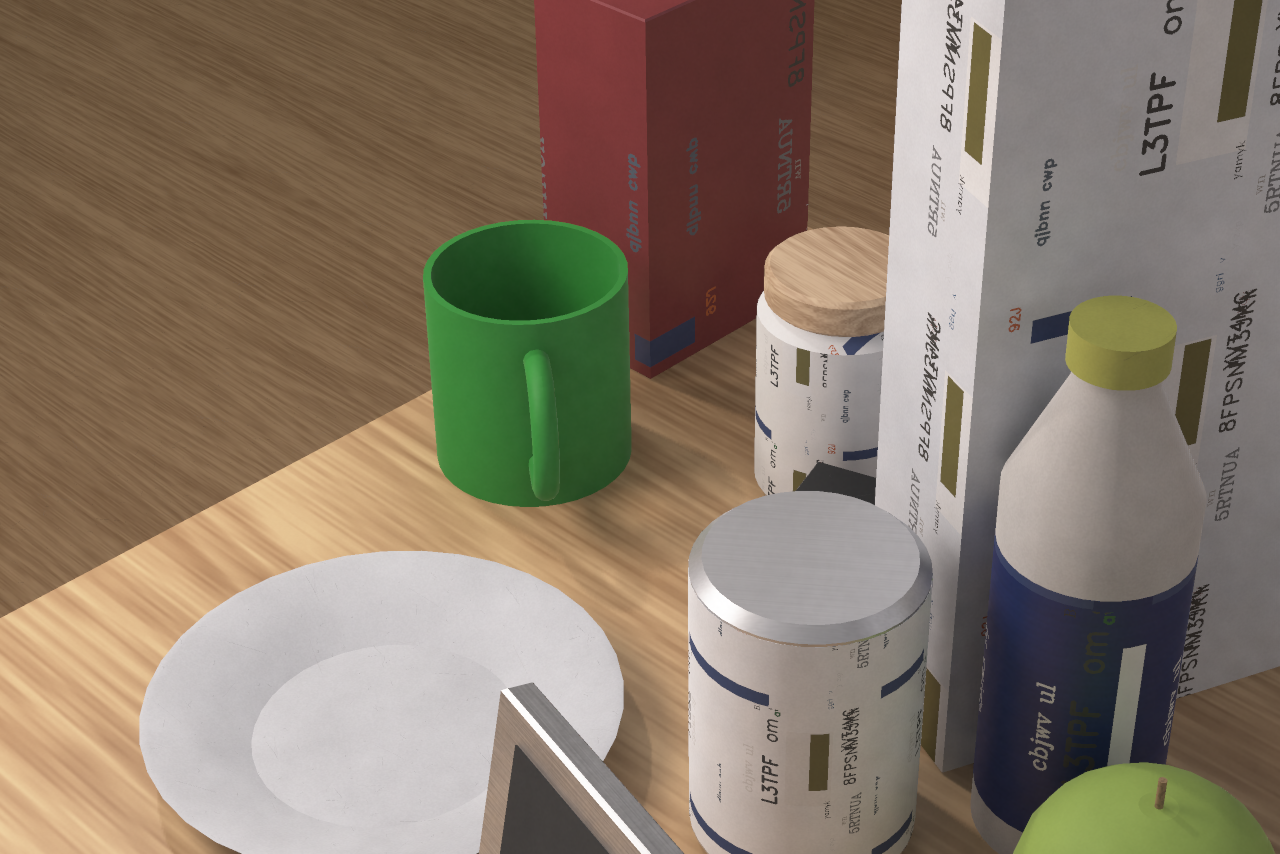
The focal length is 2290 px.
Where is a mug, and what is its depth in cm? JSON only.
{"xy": [529, 364], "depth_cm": 84.8}
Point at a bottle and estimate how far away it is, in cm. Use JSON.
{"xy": [1088, 573], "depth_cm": 66.1}
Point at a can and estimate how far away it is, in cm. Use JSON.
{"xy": [806, 677], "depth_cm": 67.1}
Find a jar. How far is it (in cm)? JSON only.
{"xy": [820, 355], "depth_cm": 83.8}
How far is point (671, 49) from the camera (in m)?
0.895
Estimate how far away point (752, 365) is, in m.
0.980
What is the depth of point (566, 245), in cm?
91.5
